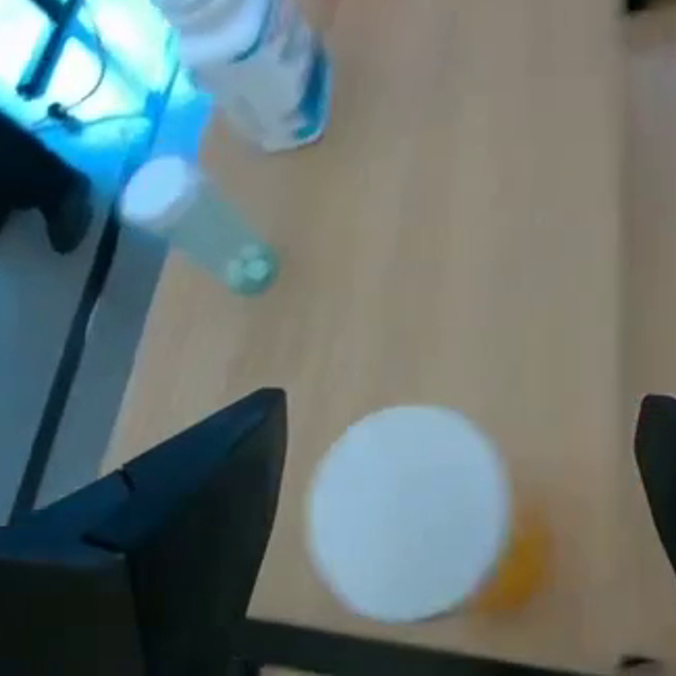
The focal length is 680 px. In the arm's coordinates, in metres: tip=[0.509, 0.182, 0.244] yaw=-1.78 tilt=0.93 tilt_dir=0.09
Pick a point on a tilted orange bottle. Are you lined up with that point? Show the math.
Tilted orange bottle: at (408, 514)
Spot straight below the gripper: (573, 539)
Offset right in the picture ≈ -0.024 m
Offset up in the picture ≈ -0.005 m (as if seen from straight overhead; perspective puts the point's pixel above the landing spot)
Picture right, in the arm's axes = (cos(yaw), sin(yaw)) = (cos(-1.78), sin(-1.78)) = (-0.208, -0.978)
Picture up, in the arm's axes = (-sin(yaw), cos(yaw)) = (0.978, -0.208)
Move = offset right * picture right + offset up * picture up = -0.024 * (-0.208, -0.978) + (-0.005) * (0.978, -0.208) = (0.000, 0.025) m
Target = tip + move = (0.509, 0.182) + (0.000, 0.025) = (0.509, 0.207) m
Distance to move = sqrt(0.000^2 + 0.025^2) = 0.025 m
Lined up (within 0.02 m)? 0.025 >= 0.02, so no
